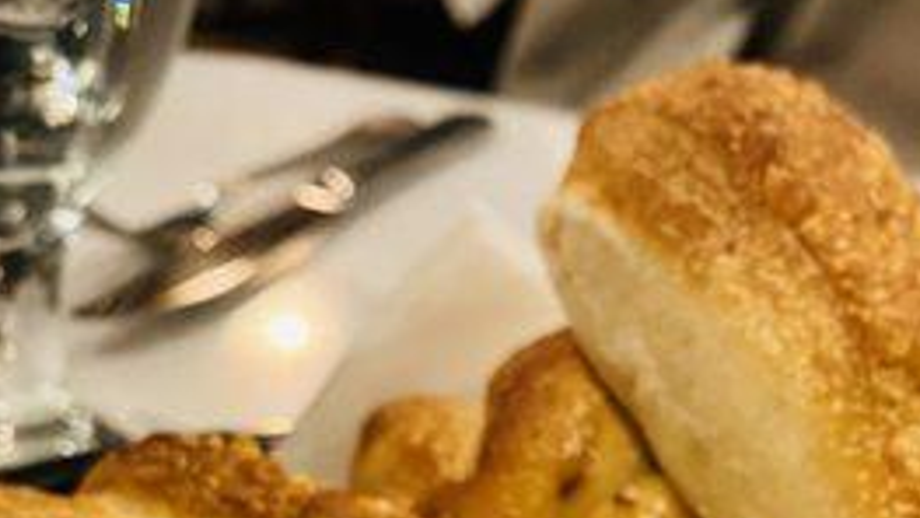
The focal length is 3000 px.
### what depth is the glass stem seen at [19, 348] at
Maybe 0.638 m.

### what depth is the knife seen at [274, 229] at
Maybe 0.723 m.

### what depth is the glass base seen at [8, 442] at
Maybe 0.612 m.

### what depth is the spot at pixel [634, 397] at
Maybe 0.498 m.

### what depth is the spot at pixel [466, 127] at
Maybe 0.796 m.

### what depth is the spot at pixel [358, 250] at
Maybe 0.731 m.

